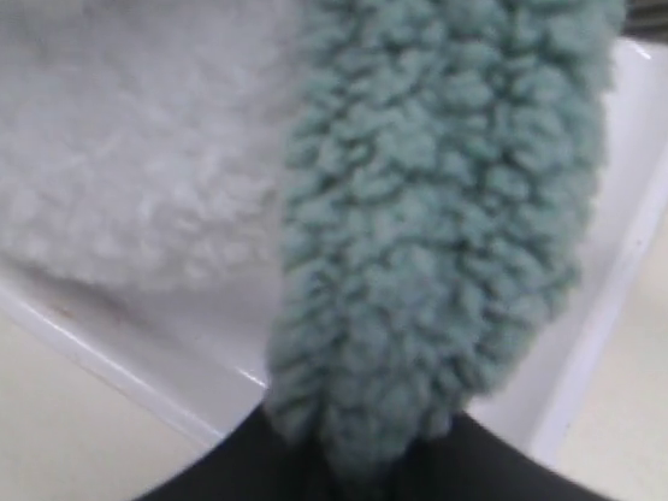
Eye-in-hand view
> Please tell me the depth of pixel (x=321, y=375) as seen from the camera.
7.4 centimetres
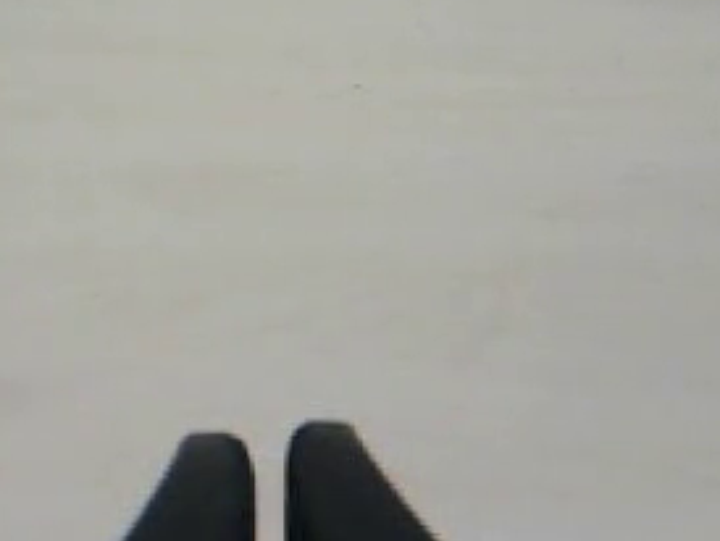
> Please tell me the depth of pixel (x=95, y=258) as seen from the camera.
47.1 centimetres
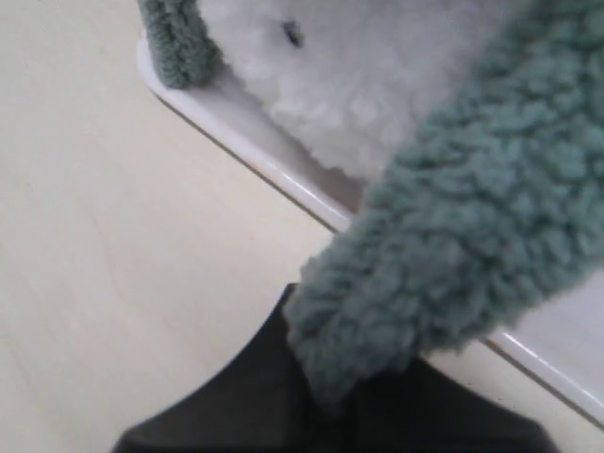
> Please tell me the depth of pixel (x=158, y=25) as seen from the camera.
14.6 centimetres
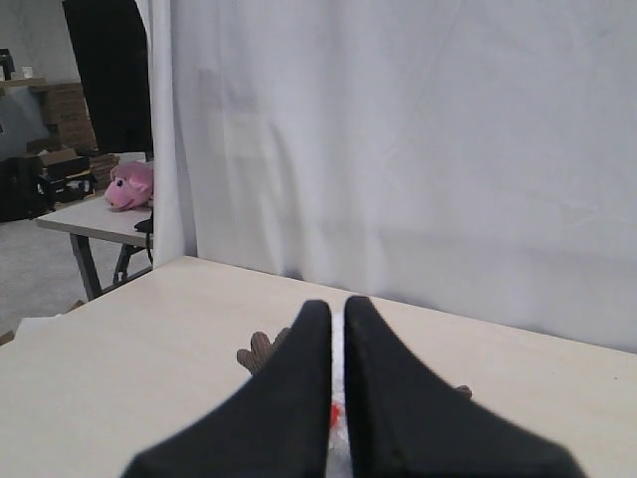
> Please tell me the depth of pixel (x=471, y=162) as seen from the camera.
71.2 centimetres
